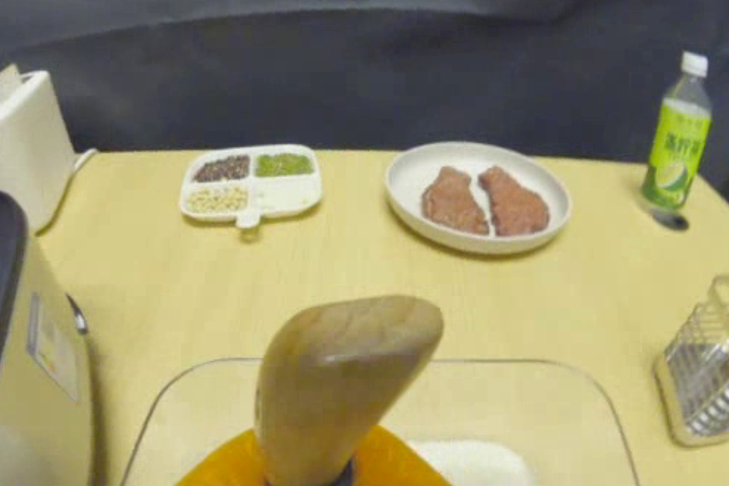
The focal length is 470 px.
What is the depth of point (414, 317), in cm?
8.7
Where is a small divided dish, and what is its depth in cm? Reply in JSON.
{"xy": [249, 183], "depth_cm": 55.1}
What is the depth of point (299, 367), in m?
0.084
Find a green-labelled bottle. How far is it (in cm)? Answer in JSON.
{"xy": [675, 156], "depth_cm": 41.0}
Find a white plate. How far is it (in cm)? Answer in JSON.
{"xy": [472, 156], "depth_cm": 55.7}
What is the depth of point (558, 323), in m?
0.345
